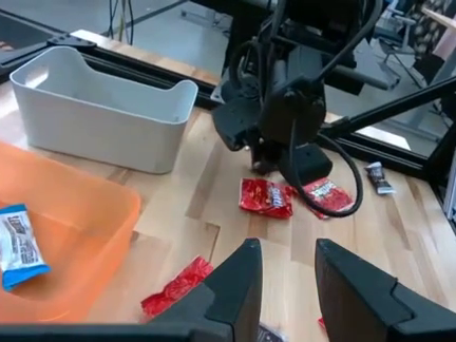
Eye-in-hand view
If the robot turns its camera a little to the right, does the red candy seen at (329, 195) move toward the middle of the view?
Yes.
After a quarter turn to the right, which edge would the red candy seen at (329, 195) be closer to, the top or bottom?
Bottom.
